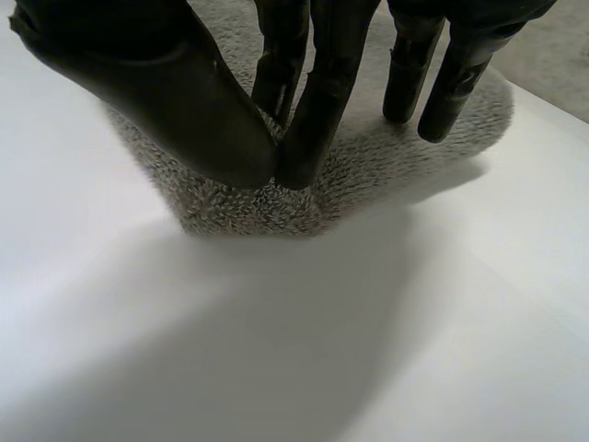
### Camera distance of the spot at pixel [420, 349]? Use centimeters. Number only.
13.9

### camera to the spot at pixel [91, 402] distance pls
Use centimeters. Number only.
10.6

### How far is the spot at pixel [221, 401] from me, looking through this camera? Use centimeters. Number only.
11.3

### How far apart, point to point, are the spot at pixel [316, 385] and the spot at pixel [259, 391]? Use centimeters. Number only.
1.9

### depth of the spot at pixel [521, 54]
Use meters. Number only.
0.586

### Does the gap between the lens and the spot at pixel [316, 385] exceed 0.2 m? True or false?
false

